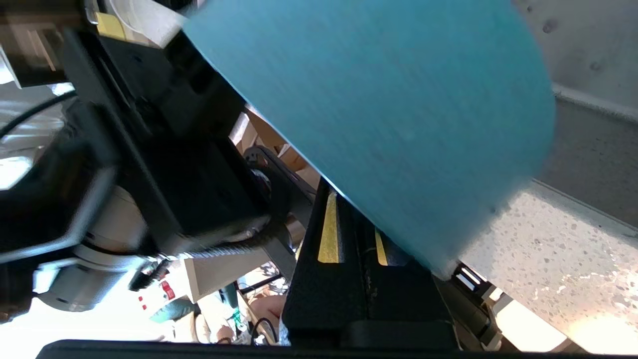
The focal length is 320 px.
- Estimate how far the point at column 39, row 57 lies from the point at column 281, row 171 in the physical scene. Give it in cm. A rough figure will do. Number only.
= 98
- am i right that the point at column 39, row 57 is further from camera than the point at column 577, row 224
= Yes
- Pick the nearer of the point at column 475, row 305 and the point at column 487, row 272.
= point at column 487, row 272
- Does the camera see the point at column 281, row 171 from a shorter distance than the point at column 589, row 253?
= No
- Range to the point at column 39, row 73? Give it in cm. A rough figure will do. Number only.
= 99
